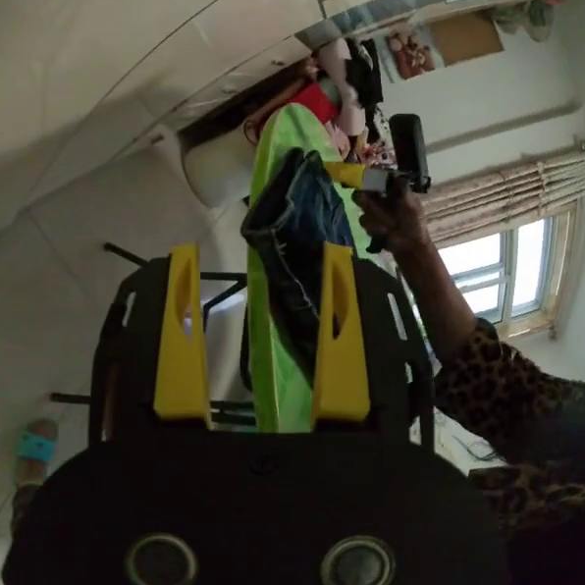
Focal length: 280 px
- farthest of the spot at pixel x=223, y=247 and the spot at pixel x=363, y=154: the spot at pixel x=363, y=154
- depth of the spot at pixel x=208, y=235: 5.0 ft
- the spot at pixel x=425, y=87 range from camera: 5.3 ft
